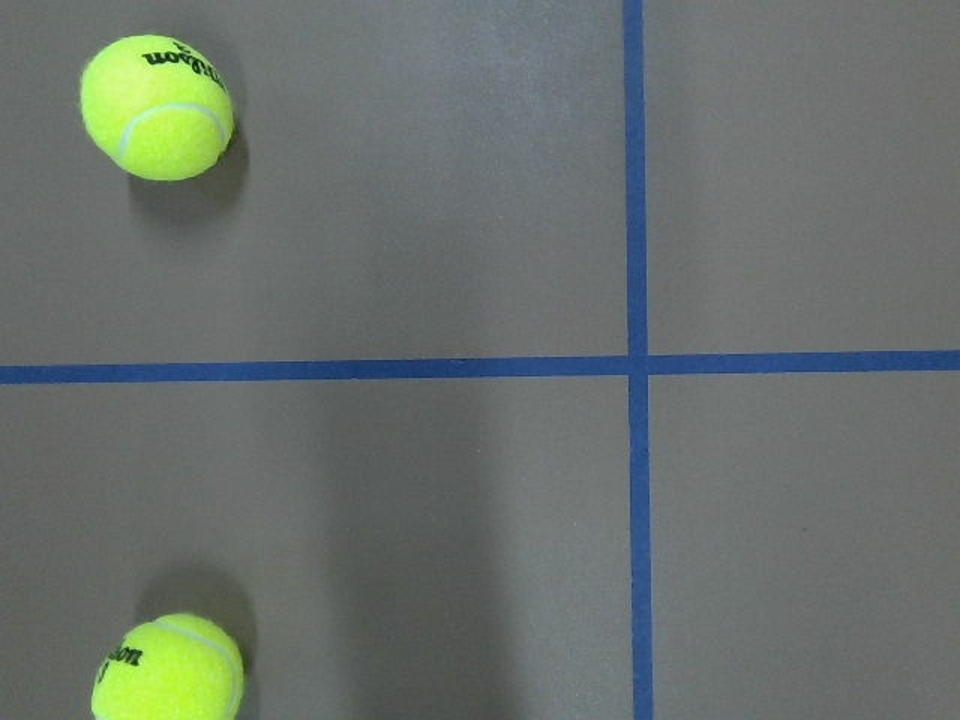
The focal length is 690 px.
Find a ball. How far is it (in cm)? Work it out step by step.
Location: (155, 101)
Opposite edges: (109, 155), (205, 58)
Apparent size = √((205 − 109)² + (155 − 58)²) = 136 px
Actual size ≈ 6.6 cm
Distance = focal length × actual size ÷ apparent size = 690 × 6.6 ÷ 136 = 33.5 cm
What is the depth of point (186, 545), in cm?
37.9
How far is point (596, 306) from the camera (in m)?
0.36
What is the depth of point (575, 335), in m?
0.36
